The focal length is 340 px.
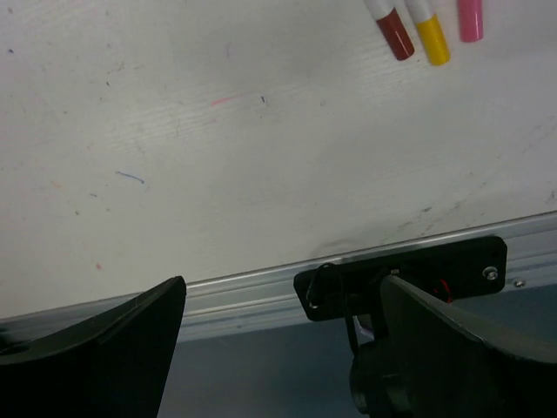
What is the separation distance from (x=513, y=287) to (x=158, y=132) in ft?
1.195

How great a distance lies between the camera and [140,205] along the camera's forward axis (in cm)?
31.1

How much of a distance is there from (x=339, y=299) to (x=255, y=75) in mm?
227

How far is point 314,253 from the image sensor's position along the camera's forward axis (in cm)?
33.6

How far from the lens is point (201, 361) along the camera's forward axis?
460 mm

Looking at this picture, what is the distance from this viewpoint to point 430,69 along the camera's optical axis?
230 millimetres

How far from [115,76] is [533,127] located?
1.009ft

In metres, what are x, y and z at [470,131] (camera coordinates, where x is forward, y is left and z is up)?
(0.255, -0.139, 0.063)

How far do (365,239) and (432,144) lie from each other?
0.104 metres

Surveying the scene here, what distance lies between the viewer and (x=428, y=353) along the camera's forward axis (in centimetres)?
9.7

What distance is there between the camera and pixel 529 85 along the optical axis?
0.766 feet

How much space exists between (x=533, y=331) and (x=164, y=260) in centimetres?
41.8

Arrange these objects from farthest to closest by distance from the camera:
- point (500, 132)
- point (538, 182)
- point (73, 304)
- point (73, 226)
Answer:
1. point (73, 304)
2. point (73, 226)
3. point (538, 182)
4. point (500, 132)

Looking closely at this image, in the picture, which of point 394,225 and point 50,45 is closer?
point 50,45

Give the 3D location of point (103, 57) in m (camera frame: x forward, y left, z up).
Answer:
(0.236, 0.127, 0.109)

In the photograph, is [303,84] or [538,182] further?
[538,182]

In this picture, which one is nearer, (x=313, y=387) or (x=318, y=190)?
(x=318, y=190)

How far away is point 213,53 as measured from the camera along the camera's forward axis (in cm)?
23.1

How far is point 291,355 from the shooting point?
0.439 metres

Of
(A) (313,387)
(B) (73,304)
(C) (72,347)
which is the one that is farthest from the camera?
(A) (313,387)

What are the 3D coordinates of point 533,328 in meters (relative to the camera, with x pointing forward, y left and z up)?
(0.383, -0.281, -0.130)

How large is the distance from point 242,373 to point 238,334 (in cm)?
9.1

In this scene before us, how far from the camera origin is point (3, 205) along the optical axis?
1.046 feet
